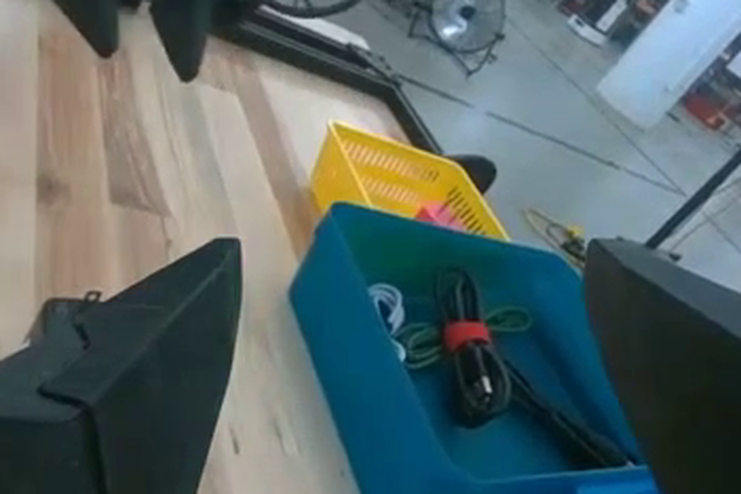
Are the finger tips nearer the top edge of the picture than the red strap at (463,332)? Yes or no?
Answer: Yes.
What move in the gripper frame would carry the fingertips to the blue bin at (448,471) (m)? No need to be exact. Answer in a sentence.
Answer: It's 0.03 m to the right, 0.19 m down and 0.14 m forward.
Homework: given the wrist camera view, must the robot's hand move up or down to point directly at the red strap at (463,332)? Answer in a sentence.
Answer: In my own camera frame, to point at the red strap at (463,332) I have to go down.
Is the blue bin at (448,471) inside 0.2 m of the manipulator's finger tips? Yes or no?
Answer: no
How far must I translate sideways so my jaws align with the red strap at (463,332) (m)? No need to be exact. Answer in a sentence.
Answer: The side offset from the fingertips to the red strap at (463,332) works out to 0.06 m to the right.
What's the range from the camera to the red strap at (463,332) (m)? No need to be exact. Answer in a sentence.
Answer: The z-distance from the camera to the red strap at (463,332) is 0.46 m.
